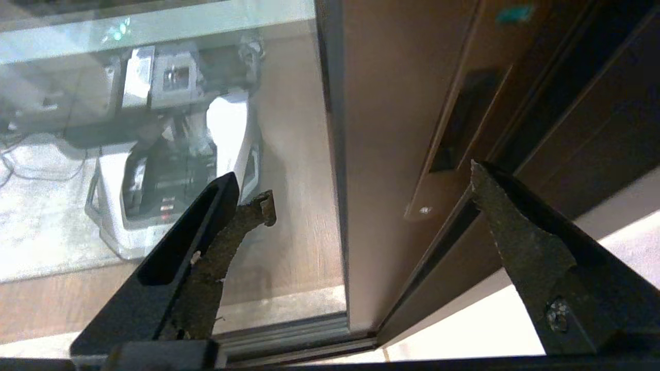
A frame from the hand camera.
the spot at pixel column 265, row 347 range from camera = 1114 millimetres
